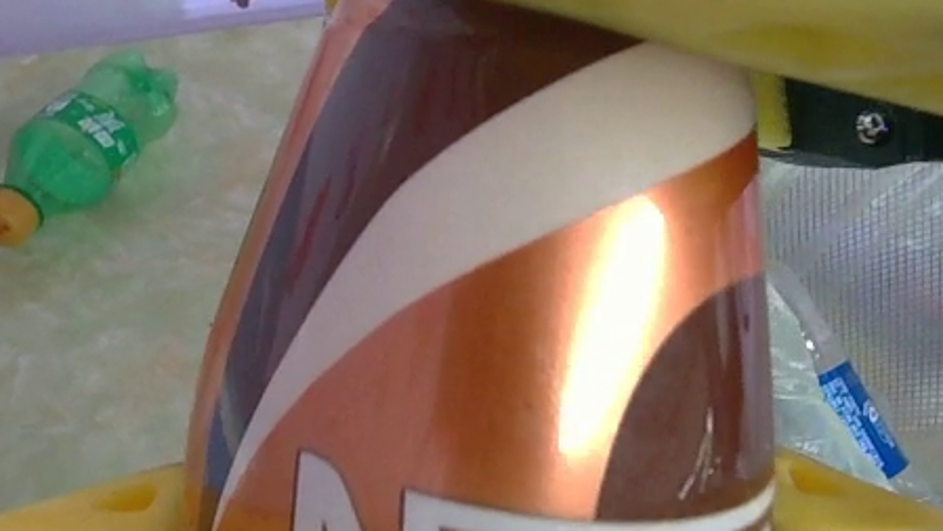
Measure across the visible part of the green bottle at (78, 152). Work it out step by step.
True span ≈ 5.7 cm
Opposite edges: (40, 114), (113, 187)
Span in pixels = √((113 − 40)² + (187 − 114)²) = 103 px
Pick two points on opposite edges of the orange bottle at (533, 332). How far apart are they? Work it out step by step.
True span ≈ 4.4 cm
Opposite edges: (223, 301), (764, 356)
Span in pixels = √((764 − 223)² + (356 − 301)²) = 544 px
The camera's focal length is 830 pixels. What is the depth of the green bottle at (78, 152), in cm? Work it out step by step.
Depth = focal length × true span / span in pixels = 830 × 5.7 / 103 = 45.9 cm
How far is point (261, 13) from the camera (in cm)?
74.3
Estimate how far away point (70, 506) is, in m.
0.076
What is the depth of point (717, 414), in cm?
6.1
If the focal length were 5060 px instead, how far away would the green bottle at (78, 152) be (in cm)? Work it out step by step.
Depth = focal length × true span / span in pixels = 5060 × 5.7 / 103 = 280.0 cm
